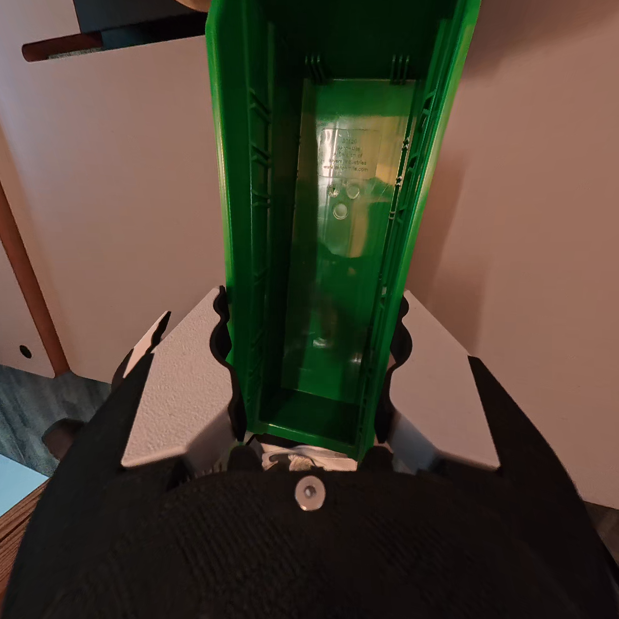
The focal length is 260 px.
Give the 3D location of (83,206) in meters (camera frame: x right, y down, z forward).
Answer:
(-0.387, -0.175, 0.454)

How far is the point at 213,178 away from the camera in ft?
1.222

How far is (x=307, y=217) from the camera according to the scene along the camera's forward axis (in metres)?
0.206

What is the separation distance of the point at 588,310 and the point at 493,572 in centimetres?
39.3

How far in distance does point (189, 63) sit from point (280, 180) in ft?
0.963

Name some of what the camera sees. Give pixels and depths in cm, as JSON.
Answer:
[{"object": "long green bin", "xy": [339, 233], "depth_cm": 20.2}, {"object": "wooden leg", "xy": [27, 274], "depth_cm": 54.5}]

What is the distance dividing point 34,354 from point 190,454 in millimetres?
830

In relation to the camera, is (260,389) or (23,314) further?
(23,314)

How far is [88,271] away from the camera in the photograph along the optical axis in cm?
50.3

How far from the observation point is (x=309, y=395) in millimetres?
247

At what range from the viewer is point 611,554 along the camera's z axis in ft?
4.140

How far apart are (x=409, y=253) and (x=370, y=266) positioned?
0.083m

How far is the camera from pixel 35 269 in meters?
0.544

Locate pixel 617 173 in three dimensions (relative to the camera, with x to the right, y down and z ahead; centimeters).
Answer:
(30.1, -13.2, 25.5)

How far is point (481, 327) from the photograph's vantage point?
1.115 ft

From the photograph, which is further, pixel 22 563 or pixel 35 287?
pixel 35 287

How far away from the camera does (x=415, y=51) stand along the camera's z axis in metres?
0.150

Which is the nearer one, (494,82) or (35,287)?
(494,82)
